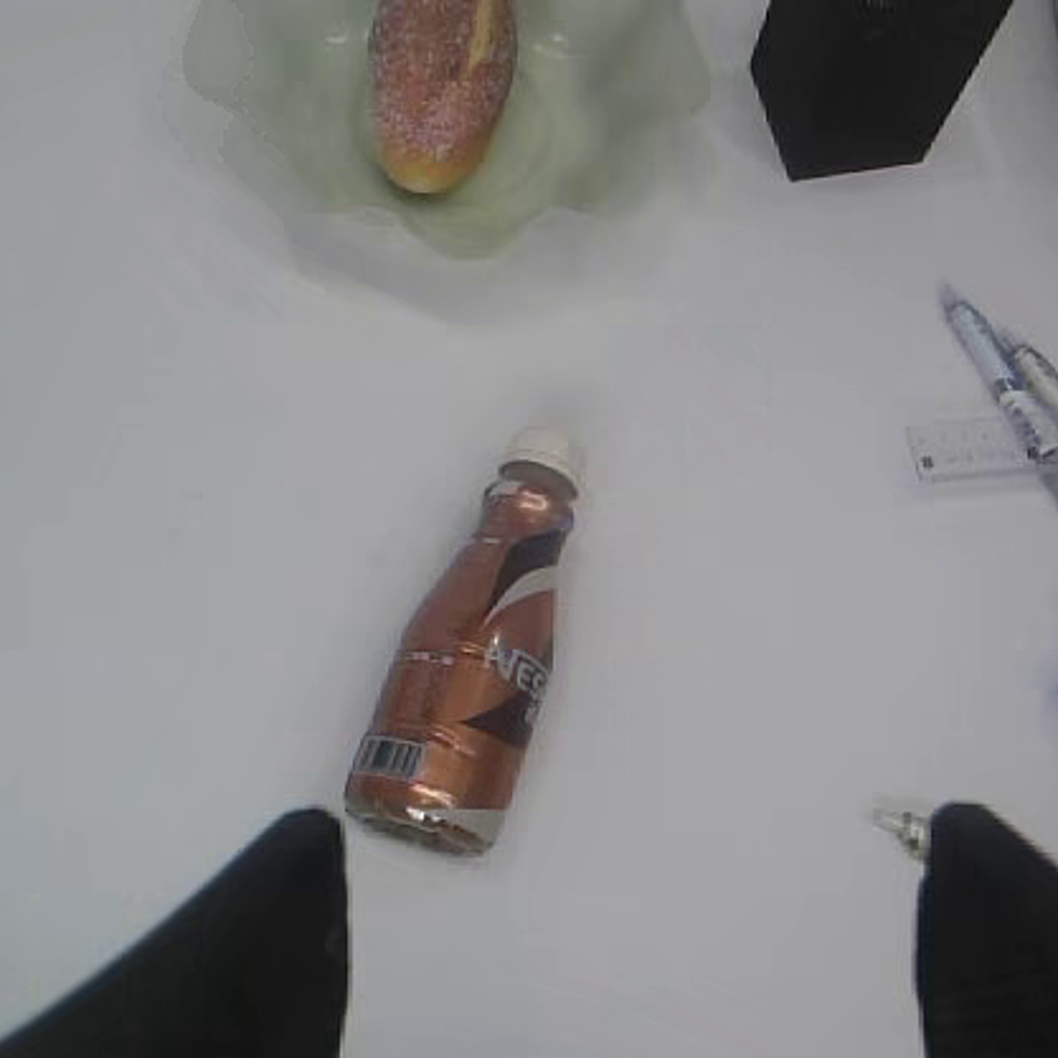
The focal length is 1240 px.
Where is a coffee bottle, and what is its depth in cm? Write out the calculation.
Location: (475, 688)
Edges: (413, 619), (552, 667)
Span in pixels = √((552 − 413)² + (667 − 619)²) = 147 px
Real span ≈ 5.4 cm
Depth = focal length × real span ÷ span in pixels = 1240 × 5.4 ÷ 147 = 45.6 cm
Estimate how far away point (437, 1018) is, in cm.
45.0
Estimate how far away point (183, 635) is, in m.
0.486
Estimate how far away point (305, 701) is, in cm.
48.3
